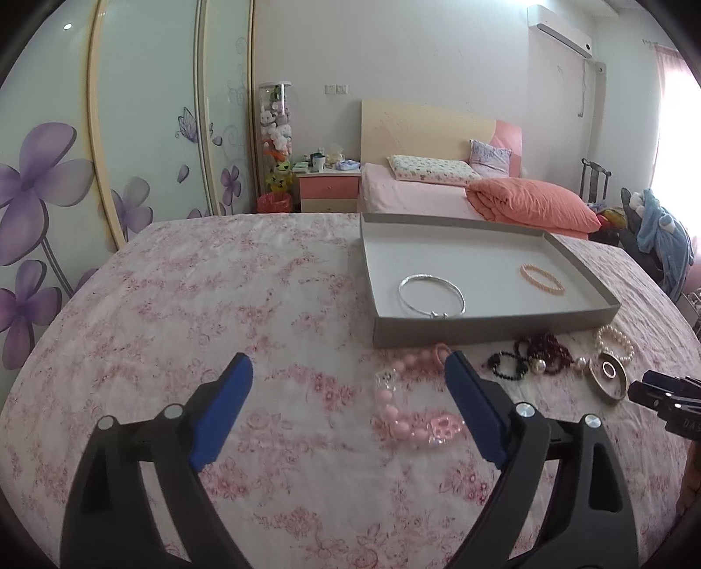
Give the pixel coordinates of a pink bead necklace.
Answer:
(410,412)

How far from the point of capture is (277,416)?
0.162m

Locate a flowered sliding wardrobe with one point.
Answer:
(110, 131)

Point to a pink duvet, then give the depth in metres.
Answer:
(530, 206), 1.007 metres

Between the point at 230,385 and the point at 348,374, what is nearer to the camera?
the point at 230,385

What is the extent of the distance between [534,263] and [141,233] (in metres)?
0.688

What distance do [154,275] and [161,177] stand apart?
920mm

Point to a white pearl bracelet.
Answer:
(616, 344)

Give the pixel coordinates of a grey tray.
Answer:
(491, 322)

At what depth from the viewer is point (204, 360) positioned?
0.193 meters

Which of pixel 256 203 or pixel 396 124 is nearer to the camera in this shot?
pixel 396 124

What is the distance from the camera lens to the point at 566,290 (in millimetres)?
279

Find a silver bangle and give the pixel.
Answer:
[432, 295]

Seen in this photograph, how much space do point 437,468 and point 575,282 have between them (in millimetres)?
340

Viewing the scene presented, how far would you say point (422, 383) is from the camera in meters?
0.186

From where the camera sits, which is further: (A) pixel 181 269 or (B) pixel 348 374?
(A) pixel 181 269

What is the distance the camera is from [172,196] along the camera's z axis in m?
0.991

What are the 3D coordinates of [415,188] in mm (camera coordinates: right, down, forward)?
(404, -597, 1554)

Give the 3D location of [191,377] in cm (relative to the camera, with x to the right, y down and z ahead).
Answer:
(-12.6, 7.3, 17.8)

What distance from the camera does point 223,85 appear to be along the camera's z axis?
120.3 cm

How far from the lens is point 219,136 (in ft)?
4.300

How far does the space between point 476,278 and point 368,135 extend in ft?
6.453

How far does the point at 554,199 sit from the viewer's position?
3.324ft
